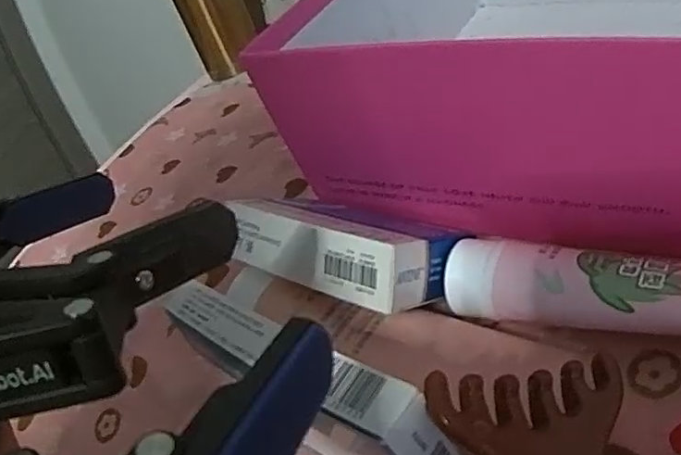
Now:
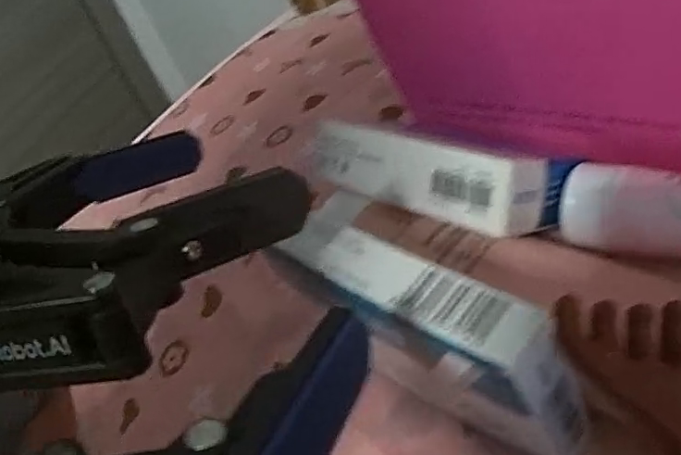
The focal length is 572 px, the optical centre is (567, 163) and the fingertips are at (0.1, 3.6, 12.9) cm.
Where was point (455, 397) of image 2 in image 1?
out of view
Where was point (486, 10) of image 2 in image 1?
[373, 99]
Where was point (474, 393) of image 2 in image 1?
out of view
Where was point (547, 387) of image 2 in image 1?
[425, 452]
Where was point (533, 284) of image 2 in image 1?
[413, 359]
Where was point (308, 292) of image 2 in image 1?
[219, 365]
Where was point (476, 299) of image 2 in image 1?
[357, 376]
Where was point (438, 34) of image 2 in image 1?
[328, 120]
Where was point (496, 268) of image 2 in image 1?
[384, 342]
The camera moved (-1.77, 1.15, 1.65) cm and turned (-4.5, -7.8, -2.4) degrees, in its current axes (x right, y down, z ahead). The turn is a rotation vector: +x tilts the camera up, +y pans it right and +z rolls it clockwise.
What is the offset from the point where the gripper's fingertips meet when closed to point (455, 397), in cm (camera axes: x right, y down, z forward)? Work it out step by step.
Match in image 1: out of view, so can't triangulate
Estimated depth: about 16.0 cm
Right of the camera: about -3.4 cm
Down from the camera: about 7.0 cm
Offset = (right, down, depth) - fingertips = (-3.4, 7.0, 16.0) - (0.1, 3.6, 12.9) = (-3.5, 3.4, 3.1) cm
Between the fingers? no
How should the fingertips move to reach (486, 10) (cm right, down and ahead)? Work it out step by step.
Match in image 1: (373, 99)
Lens distortion: small
Without the rotation = (373, 99) rotated by (4.5, 7.8, 2.4) degrees = (458, 50)
Parallax in y = 50 - 10 = 40 px
Pixels from centre = 50 - 163 = -113 px
Depth = (focal length * move down - pixels from centre * move ahead) / parallax = (572 * 1.15 - (-113) * 1.65) / 40 = (657.8 - (-186.45)) / 40 = 844.25 / 40 = 21.1 cm
Right of the camera: about -3.1 cm
Down from the camera: about -5.8 cm
Offset = (right, down, depth) - fingertips = (-3.1, -5.8, 21.1) - (0.1, 3.6, 12.9) = (-3.2, -9.4, 8.2) cm
Between the fingers? no
